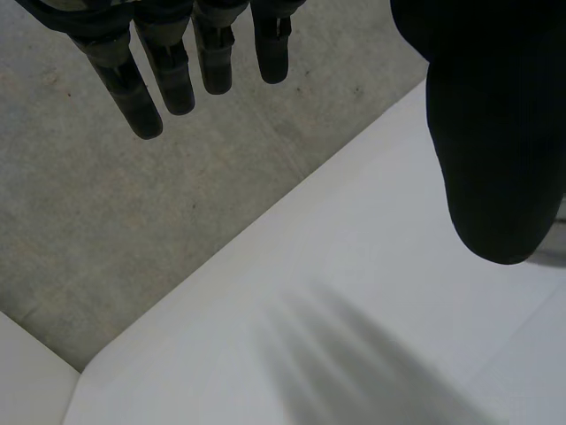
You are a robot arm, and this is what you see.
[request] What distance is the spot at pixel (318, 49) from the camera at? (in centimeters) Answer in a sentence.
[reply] From where the picture was taken, the spot at pixel (318, 49) is about 69.8 cm away.
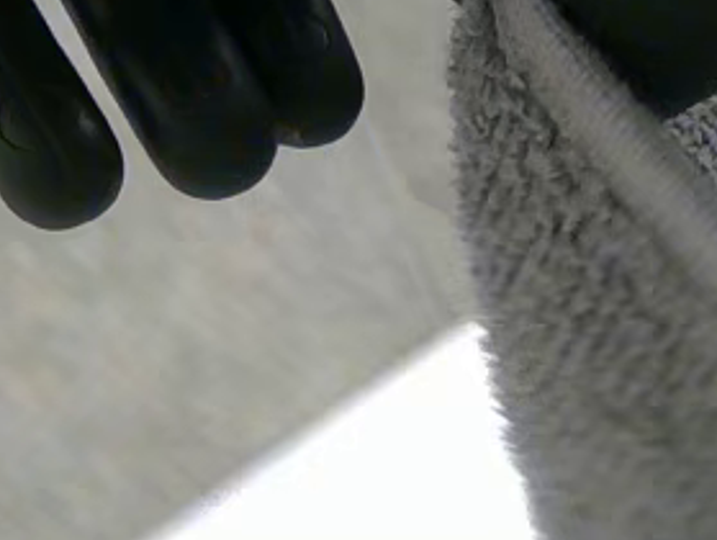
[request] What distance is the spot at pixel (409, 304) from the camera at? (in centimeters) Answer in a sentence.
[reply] From where the picture was taken, the spot at pixel (409, 304) is about 80.5 cm away.
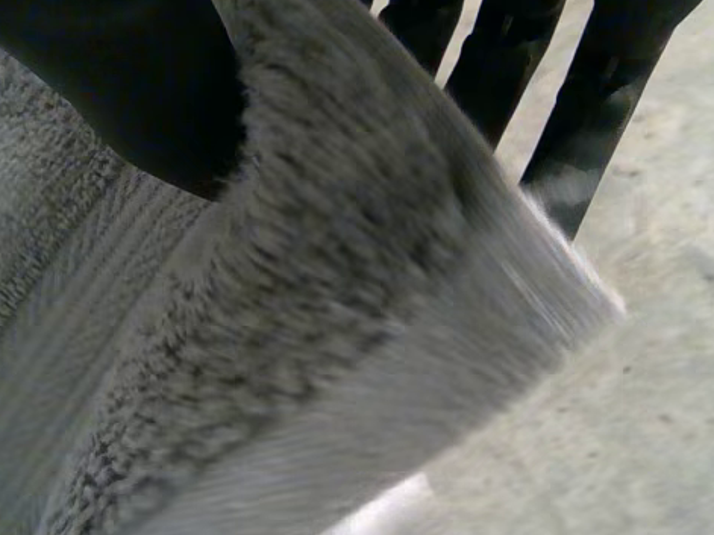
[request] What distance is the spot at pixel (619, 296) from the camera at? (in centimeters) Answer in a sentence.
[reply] From where the picture was taken, the spot at pixel (619, 296) is about 61.1 cm away.
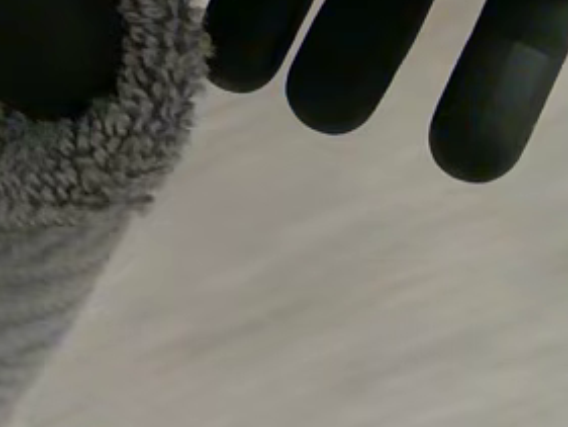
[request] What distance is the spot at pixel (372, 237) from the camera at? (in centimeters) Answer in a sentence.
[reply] From where the picture was taken, the spot at pixel (372, 237) is about 51.0 cm away.
